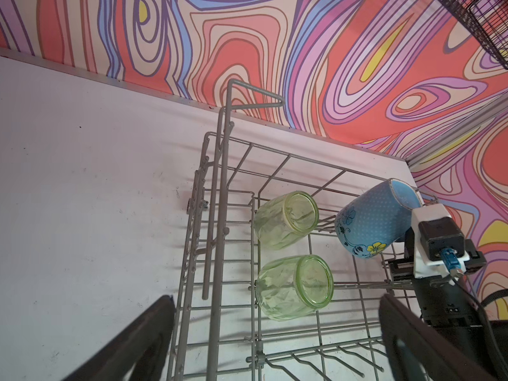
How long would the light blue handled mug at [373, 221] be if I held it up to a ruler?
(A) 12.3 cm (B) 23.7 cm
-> A
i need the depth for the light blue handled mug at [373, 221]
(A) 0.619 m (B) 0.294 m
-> B
